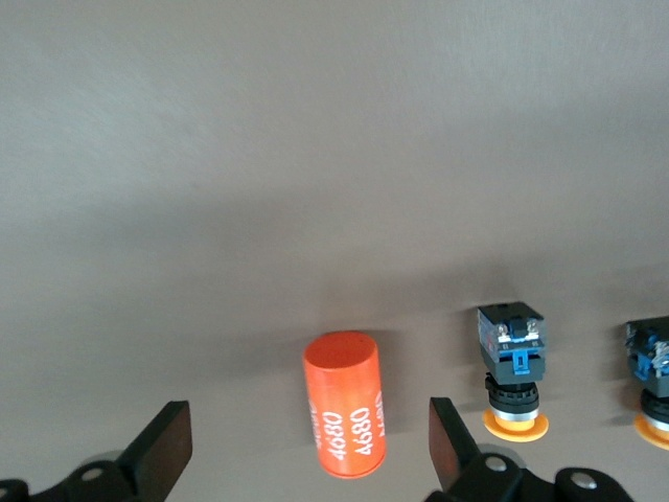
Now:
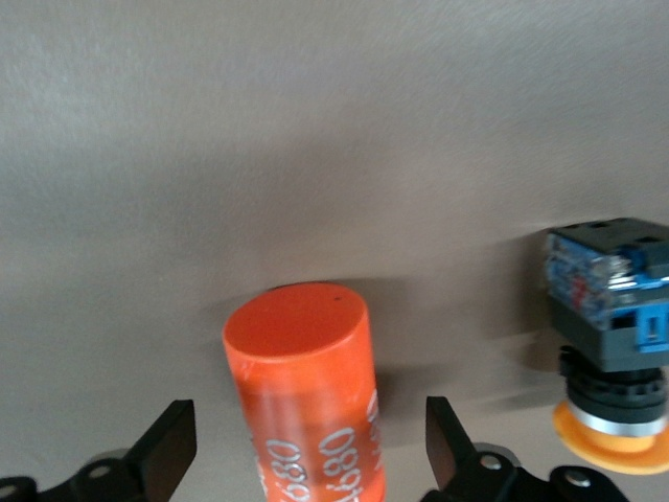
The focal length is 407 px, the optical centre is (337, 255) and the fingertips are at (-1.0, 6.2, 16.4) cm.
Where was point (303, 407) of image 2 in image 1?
[344, 395]
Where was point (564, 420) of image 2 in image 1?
[488, 415]
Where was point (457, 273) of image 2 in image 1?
[428, 329]
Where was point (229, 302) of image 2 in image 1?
[300, 340]
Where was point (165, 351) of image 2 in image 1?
[263, 367]
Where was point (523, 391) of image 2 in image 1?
[470, 400]
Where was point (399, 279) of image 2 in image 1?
[395, 331]
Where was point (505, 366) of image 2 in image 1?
[458, 384]
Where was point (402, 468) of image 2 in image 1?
[395, 446]
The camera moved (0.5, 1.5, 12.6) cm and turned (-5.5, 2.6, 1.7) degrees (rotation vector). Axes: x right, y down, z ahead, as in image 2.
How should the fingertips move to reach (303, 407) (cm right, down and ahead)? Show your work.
Match in image 1: (344, 395)
Lens distortion: small
With the camera's turn undone = (344, 395) rotated by (5.5, -2.6, -1.7) degrees = (329, 353)
Disparity in y = 353 − 407 = -54 px
Pixels from centre = 353 − 255 = 98 px
Depth = (focal length × move down − pixels from centre × move ahead) ÷ disparity = (407 × 1.5 − 98 × 12.6) ÷ (-54) = (610.5 − 1234.8) ÷ (-54) = -624.3 ÷ (-54) = 11.6 cm
Right of the camera = (x − centre x) × depth ÷ focal length = (303 − 337) × 11.6 ÷ 407 = -1.0 cm
Down from the camera = (y − centre y) × depth ÷ focal length = (407 − 255) × 11.6 ÷ 407 = 4.3 cm
Offset = (right, down, depth) − fingertips = (-1.0, 4.3, 11.6) − (-1.0, 6.2, 16.4) = (0.0, -1.9, -4.8) cm
Between the fingers? no
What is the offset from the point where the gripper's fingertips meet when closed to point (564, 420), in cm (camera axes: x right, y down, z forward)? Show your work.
Match in image 1: (488, 415)
Lens distortion: small
With the camera's turn undone = (488, 415) rotated by (5.5, -2.6, -1.7) degrees = (467, 365)
Disparity in x = 467 − 564 = -97 px
Pixels from centre = 467 − 337 = 130 px
Depth = (focal length × move right − pixels from centre × move ahead) ÷ disparity = (407 × 0.5 − 130 × 12.6) ÷ (-97) = (203.5 − 1638) ÷ (-97) = -1434.5 ÷ (-97) = 14.8 cm
Right of the camera ≈ 8.4 cm
Down from the camera ≈ 6.1 cm
Offset = (right, down, depth) − fingertips = (8.4, 6.1, 14.8) − (-1.0, 6.2, 16.4) = (9.4, -0.1, -1.6) cm
Between the fingers? no
